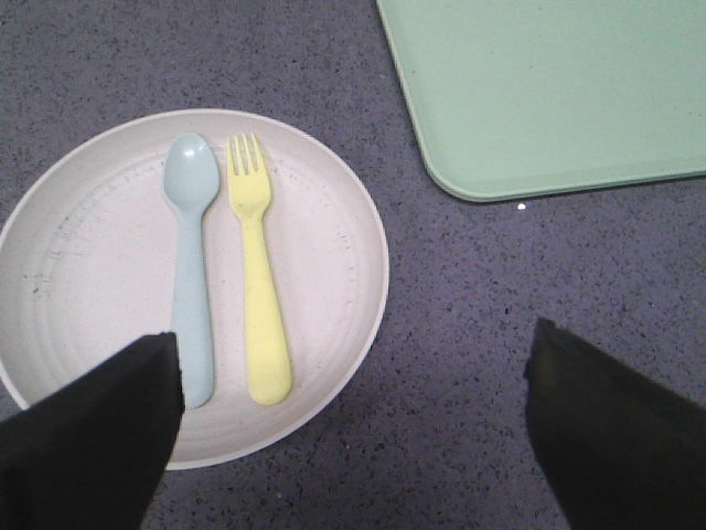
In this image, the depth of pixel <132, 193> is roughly 12.7 inches.
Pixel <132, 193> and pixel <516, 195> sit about 9.1 inches from each other.
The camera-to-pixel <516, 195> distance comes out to 13.1 inches.
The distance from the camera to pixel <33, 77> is 14.2 inches.
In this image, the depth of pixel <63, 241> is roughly 11.8 inches.
